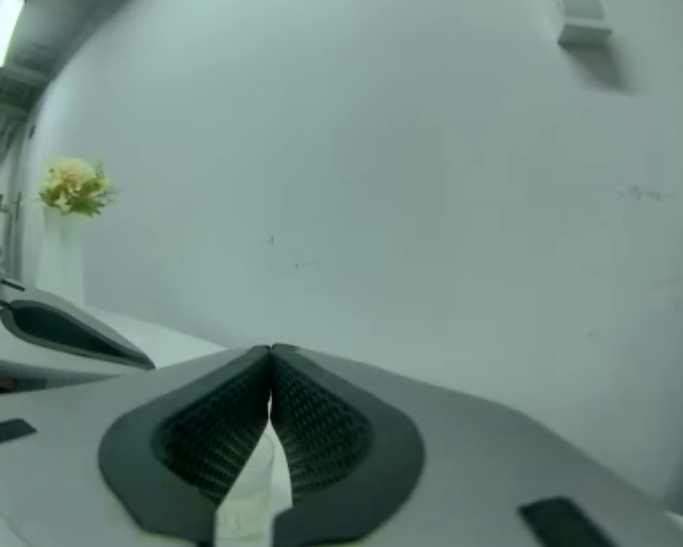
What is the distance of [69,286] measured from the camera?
0.345 metres

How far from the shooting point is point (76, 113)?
2.438ft

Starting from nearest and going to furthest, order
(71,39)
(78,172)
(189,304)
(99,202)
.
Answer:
(78,172), (99,202), (189,304), (71,39)

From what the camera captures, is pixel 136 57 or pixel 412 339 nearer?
pixel 412 339

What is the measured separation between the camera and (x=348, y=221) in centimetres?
41.3

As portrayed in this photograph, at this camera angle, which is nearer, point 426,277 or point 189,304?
point 426,277

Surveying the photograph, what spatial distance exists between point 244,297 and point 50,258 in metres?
0.392

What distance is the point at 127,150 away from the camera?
0.593 metres

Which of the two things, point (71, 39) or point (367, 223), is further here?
point (71, 39)

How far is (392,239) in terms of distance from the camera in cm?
39.6

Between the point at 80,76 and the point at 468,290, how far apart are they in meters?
1.990

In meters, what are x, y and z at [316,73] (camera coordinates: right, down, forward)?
(-0.029, -0.364, 0.397)

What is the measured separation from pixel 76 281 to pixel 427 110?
699 mm

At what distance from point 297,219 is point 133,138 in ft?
2.174

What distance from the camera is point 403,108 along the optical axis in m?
0.367

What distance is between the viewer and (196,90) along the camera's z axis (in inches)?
19.16

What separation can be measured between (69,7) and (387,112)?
8.318ft

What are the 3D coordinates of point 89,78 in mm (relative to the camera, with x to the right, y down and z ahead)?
(-1264, -944, 702)

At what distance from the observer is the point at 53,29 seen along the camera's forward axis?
2.276 ft

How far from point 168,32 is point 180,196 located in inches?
25.01

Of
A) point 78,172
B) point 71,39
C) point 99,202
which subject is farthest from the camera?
point 71,39

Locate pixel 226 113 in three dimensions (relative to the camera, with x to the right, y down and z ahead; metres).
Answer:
(-0.241, -0.344, 0.465)

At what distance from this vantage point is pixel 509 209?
346mm
